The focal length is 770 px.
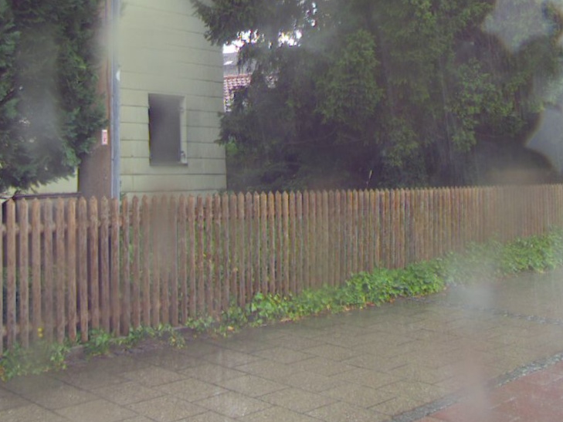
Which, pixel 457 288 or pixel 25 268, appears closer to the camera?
pixel 25 268

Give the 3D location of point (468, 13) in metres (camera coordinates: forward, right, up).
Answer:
(9.80, 2.26, 2.34)

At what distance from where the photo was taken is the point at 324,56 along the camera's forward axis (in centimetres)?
944

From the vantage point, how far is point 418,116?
35.1 ft

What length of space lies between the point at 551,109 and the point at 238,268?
7.61 m

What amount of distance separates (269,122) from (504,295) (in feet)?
13.9

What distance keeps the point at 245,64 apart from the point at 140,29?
5.92ft

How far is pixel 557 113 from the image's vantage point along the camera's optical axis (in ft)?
41.5

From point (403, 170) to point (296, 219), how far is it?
4877 mm

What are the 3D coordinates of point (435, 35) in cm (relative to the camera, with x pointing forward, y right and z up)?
(927, 177, 198)

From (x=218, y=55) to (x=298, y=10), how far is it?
301 centimetres

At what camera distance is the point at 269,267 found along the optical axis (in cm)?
683

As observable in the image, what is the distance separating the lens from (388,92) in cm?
984

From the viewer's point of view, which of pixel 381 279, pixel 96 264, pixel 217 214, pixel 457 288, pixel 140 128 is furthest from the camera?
pixel 140 128

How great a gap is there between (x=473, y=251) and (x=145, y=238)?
497 centimetres

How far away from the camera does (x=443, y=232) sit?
9.51 metres

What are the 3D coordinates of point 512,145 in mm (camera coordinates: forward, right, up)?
(15587, 4329, 1236)

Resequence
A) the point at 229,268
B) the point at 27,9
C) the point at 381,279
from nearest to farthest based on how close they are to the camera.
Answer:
1. the point at 27,9
2. the point at 229,268
3. the point at 381,279

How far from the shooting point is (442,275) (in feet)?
28.7

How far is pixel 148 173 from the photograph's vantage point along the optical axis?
12.3m

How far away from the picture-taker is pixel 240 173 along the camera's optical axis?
15.3m

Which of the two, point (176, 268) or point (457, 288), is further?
point (457, 288)

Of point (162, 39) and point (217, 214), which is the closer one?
point (217, 214)
